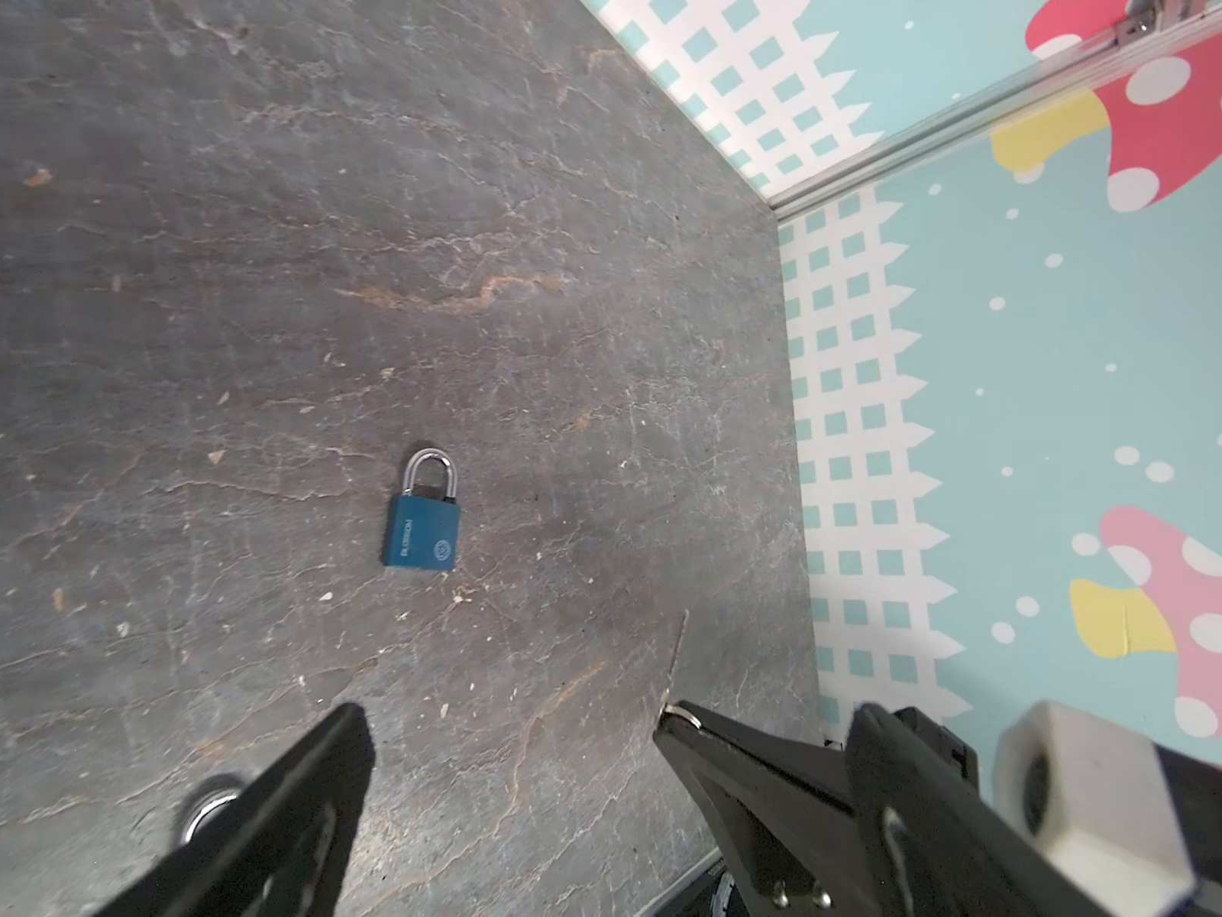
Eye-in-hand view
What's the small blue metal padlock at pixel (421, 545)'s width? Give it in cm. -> Something like 3.6 cm.
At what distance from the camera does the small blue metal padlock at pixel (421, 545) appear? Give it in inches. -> Maybe 10.6 in.
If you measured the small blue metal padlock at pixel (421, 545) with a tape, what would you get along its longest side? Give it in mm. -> It's about 65 mm long.
